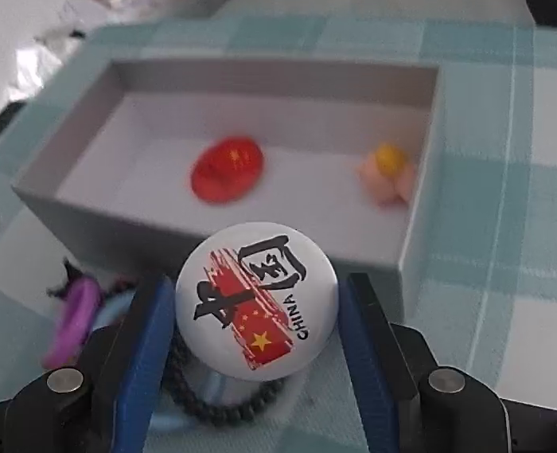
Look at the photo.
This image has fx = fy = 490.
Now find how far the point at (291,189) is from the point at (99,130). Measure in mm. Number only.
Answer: 111
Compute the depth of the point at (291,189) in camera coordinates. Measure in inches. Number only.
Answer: 9.6
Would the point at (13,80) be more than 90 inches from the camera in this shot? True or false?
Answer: false
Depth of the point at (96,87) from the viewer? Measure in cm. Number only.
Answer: 24.5
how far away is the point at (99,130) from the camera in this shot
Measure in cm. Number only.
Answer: 25.3
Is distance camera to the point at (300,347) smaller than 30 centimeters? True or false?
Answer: true
